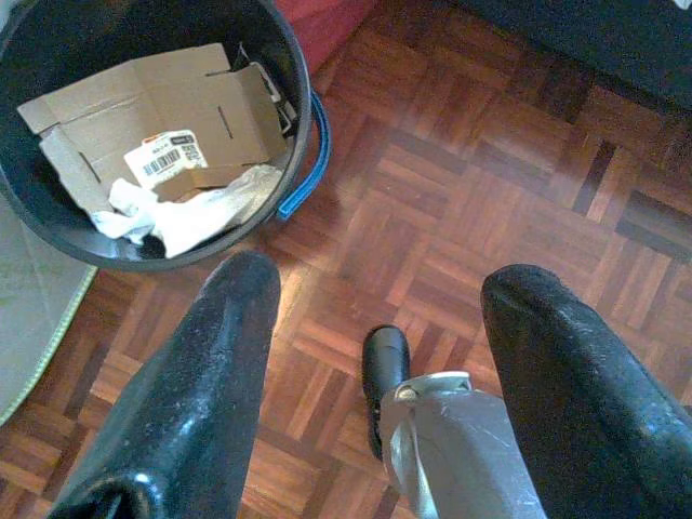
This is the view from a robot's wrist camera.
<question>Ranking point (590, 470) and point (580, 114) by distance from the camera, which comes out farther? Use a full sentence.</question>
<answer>Depth comparison of point (590, 470) and point (580, 114): the farther is point (580, 114).</answer>
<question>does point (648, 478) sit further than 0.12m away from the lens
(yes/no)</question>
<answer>No.</answer>
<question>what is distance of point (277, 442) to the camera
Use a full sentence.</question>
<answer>Along the camera's viewing axis, point (277, 442) is 0.662m out.</answer>
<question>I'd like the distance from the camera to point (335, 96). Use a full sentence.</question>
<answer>Point (335, 96) sits 0.680m from the camera.</answer>
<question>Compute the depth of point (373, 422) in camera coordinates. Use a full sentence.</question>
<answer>The z-distance from the camera to point (373, 422) is 0.617m.</answer>
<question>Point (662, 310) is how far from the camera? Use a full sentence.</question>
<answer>Measured from the camera, point (662, 310) is 0.654m away.</answer>
